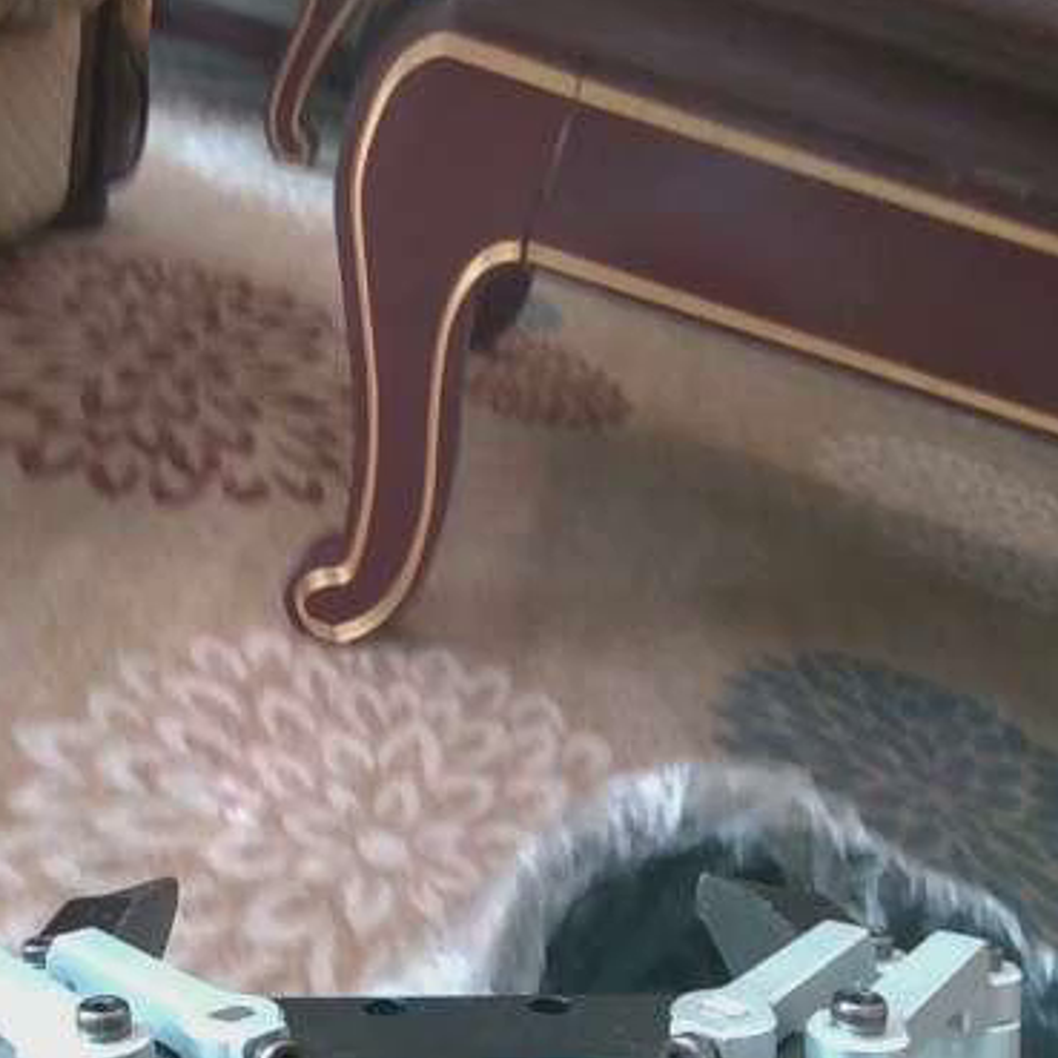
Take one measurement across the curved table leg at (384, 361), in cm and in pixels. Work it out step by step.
Actual size ≈ 38.2 cm
Opposite edges: (301, 626), (476, 68)
Size in pixels = √((476 - 301)² + (626 - 68)²) = 585 px
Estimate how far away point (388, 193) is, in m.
0.65
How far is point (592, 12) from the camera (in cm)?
57.7
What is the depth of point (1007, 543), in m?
1.37
